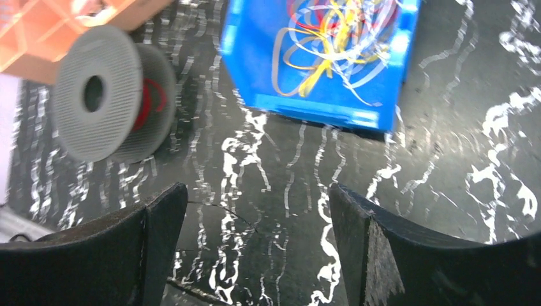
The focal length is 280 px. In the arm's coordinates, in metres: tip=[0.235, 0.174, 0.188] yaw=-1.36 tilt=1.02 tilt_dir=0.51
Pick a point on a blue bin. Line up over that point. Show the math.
Blue bin: at (331, 106)
Where the gripper would land: (333, 182)
Gap right in the image ~ 0.013 m
Gap up in the image ~ 0.072 m
Image right, in the arm's axes = (cos(yaw), sin(yaw)) = (cos(-1.36), sin(-1.36)) = (0.209, -0.978)
Image up, in the arm's axes = (-sin(yaw), cos(yaw)) = (0.978, 0.209)
Move = gap right * image right + gap up * image up = 0.013 * (0.209, -0.978) + 0.072 * (0.978, 0.209) = (0.073, 0.002) m
New position = tip + move = (0.235, 0.174) + (0.073, 0.002) = (0.308, 0.176) m
Length of the move = sqrt(0.073**2 + 0.002**2) = 0.073 m
Already lined up (within 0.02 m)? 0.073 >= 0.02, so no
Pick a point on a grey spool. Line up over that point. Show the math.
Grey spool: at (108, 64)
Where the gripper would land: (333, 182)
Gap right in the image ~ -0.293 m
Gap up in the image ~ 0.166 m
Image right, in the arm's axes = (cos(yaw), sin(yaw)) = (cos(-1.36), sin(-1.36)) = (0.209, -0.978)
Image up, in the arm's axes = (-sin(yaw), cos(yaw)) = (0.978, 0.209)
Move = gap right * image right + gap up * image up = -0.293 * (0.209, -0.978) + 0.166 * (0.978, 0.209) = (0.101, 0.321) m
New position = tip + move = (0.235, 0.174) + (0.101, 0.321) = (0.336, 0.495) m
Length of the move = sqrt(0.101**2 + 0.321**2) = 0.337 m
Already lined up (within 0.02 m)? 0.337 >= 0.02, so no
